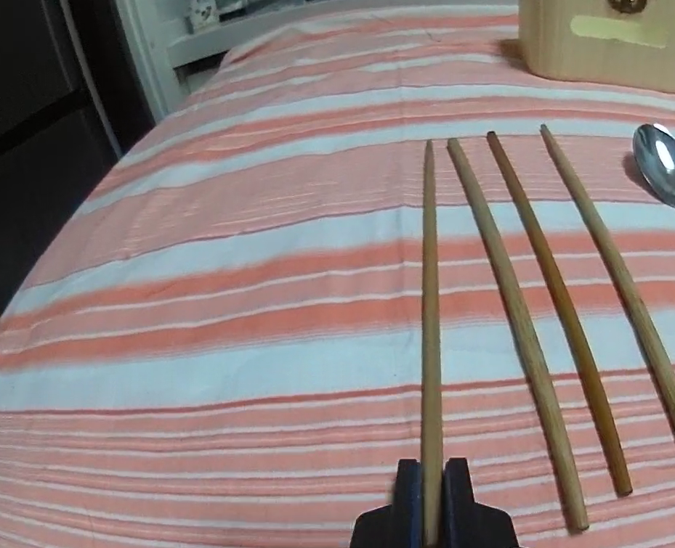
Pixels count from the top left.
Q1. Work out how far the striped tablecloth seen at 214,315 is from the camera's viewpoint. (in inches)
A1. 8

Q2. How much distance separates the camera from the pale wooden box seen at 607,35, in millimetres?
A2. 312

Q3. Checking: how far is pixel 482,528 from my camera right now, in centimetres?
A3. 8

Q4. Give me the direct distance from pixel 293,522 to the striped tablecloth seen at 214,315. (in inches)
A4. 4

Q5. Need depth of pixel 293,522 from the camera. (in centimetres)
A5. 12

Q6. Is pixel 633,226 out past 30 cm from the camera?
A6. No.

